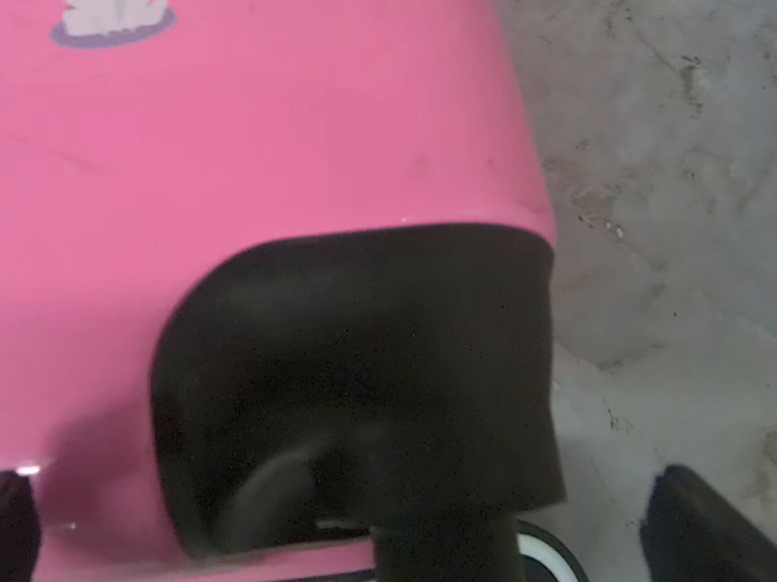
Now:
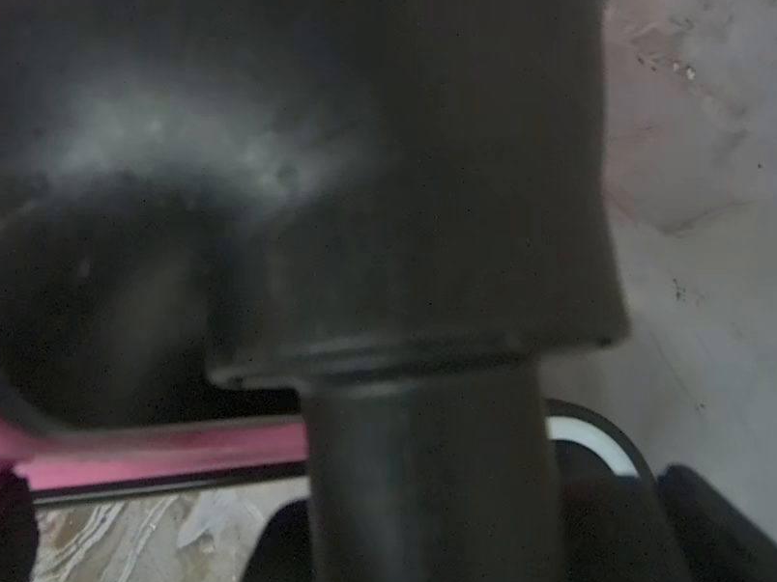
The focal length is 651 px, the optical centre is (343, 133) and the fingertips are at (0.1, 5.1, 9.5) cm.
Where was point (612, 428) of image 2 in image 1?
[559, 544]
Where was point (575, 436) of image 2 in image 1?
[534, 553]
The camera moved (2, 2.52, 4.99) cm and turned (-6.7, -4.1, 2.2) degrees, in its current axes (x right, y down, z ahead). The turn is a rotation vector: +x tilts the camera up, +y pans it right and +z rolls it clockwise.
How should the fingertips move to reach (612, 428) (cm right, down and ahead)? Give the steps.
Same point in image 1: (559, 544)
Lens distortion: small, but non-square pixels can throw off triangulation
Depth ~ 19.3 cm
Right of the camera ~ 8.0 cm
Down from the camera ~ 8.2 cm
From the fingertips = (right, down, depth) - fingertips = (8.0, 8.2, 19.3) - (0.1, 5.1, 9.5) = (7.9, 3.1, 9.8) cm
Is that point where the fingertips would close? no
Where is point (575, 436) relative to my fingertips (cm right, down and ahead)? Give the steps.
Same point in image 1: (534, 553)
Lens distortion: small, but non-square pixels can throw off triangulation
Depth ~ 19.1 cm
Right of the camera ~ 6.8 cm
Down from the camera ~ 8.3 cm
From the fingertips = (right, down, depth) - fingertips = (6.8, 8.3, 19.1) - (0.1, 5.1, 9.5) = (6.7, 3.2, 9.6) cm
Is that point where the fingertips would close? no
